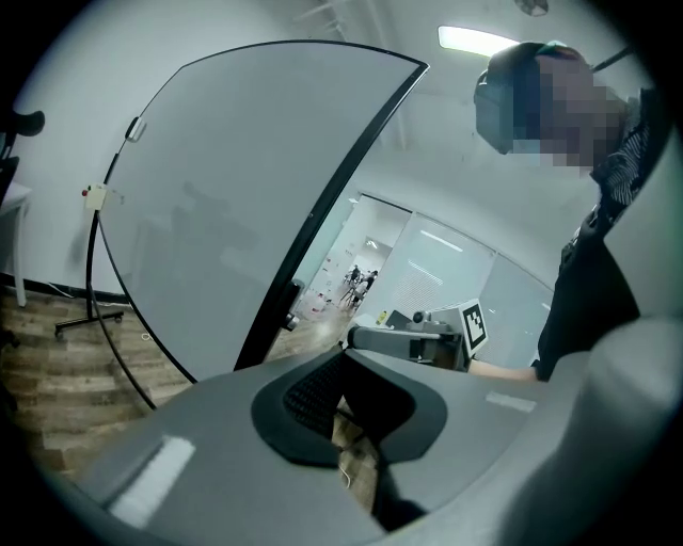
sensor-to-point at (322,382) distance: 3 inches
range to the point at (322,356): 4 inches
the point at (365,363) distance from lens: 3 inches
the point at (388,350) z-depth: 7 inches
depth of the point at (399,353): 6 inches
